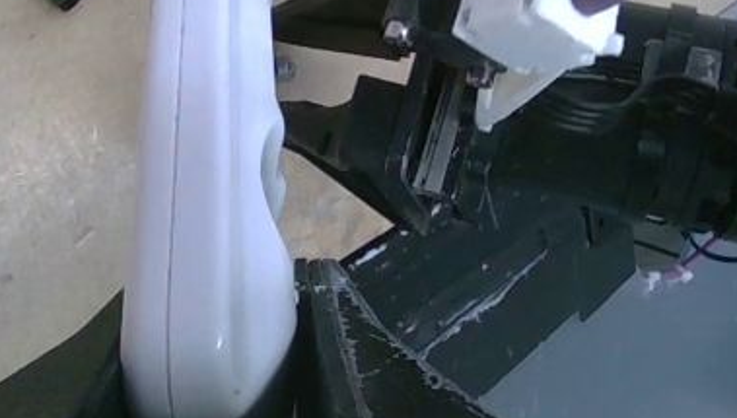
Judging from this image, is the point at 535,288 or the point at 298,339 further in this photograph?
the point at 535,288

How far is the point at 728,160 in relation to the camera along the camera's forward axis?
0.672 feet

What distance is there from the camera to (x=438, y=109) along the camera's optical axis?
19.8cm

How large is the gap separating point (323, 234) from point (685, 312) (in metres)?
0.37

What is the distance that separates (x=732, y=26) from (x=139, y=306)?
6.79 inches

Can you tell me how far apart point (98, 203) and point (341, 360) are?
0.20 m

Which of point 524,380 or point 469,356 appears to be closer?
point 469,356

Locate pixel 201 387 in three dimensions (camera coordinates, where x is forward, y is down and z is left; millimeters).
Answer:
(96, 20, 19)

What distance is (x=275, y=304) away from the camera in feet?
0.35

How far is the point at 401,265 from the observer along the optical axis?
393 millimetres

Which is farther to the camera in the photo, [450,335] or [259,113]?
[450,335]

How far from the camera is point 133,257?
0.339 feet

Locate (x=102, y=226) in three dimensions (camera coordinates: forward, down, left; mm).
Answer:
(277, 6, 90)

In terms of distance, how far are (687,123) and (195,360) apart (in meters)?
0.15

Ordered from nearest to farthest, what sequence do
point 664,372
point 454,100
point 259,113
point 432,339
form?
1. point 259,113
2. point 454,100
3. point 432,339
4. point 664,372

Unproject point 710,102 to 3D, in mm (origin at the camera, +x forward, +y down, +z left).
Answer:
(204, -26, -80)

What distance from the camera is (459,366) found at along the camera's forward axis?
431 millimetres

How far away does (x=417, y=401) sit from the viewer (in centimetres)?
8.7

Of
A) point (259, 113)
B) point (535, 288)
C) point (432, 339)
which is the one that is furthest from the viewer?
point (535, 288)

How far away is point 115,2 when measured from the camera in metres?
0.26

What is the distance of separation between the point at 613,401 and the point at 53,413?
528mm

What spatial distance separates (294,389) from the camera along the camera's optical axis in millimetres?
113

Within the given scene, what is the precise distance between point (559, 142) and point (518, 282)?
0.25 metres
